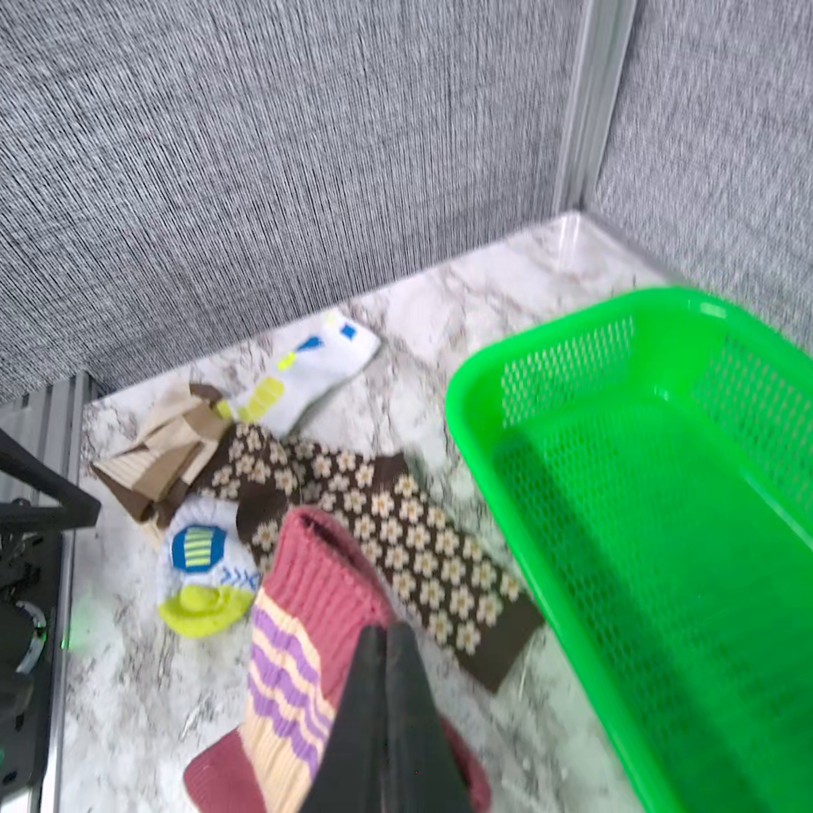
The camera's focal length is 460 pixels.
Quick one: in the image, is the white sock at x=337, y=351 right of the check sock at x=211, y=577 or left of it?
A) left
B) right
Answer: B
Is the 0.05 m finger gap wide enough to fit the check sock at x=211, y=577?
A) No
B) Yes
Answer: A
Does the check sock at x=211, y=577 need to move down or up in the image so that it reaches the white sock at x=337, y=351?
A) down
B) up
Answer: B
